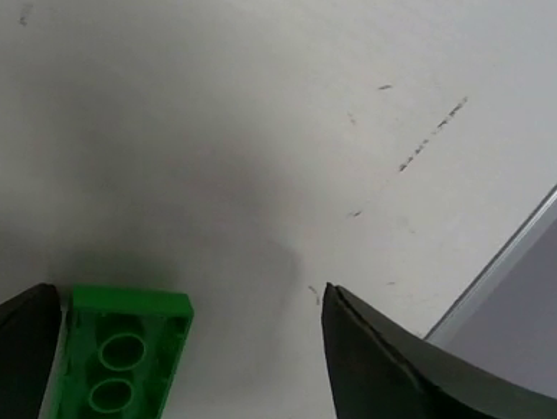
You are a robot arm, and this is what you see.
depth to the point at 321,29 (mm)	133
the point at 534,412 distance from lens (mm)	72
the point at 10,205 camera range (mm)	125
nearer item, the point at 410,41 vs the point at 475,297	point at 410,41
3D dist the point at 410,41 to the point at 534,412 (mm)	97
